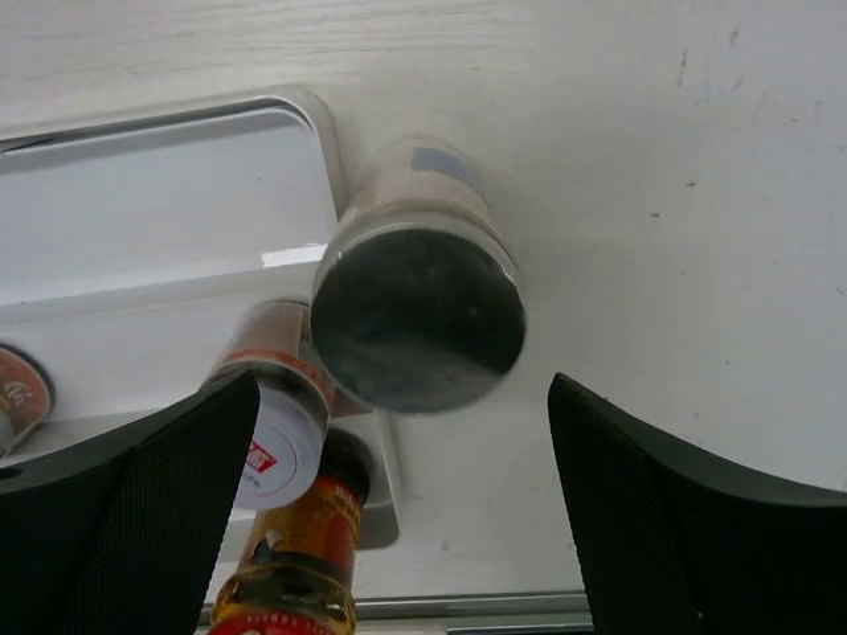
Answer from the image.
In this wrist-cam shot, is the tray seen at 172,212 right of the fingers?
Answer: No.
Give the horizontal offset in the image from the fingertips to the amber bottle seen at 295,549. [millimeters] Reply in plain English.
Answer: Measured left/right from the fingertips, the amber bottle seen at 295,549 sits 55 mm to the left.
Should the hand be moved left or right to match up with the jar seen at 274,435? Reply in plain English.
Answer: The side of the gripper that the jar seen at 274,435 is on is the left.
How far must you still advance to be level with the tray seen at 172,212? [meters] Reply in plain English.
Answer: Along where the gripper points, the separation between its tips and the tray seen at 172,212 is 0.129 m.
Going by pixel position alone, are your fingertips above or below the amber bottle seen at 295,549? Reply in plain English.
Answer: The fingertips appear above the amber bottle seen at 295,549 in the shot.
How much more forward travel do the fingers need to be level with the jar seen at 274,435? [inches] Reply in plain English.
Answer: Only counting the approach direction, the jar seen at 274,435 is forward of the fingertip plane by 0.6 in.
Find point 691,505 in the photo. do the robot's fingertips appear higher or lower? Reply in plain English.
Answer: In the photo, the robot's fingertips appear higher than point 691,505.
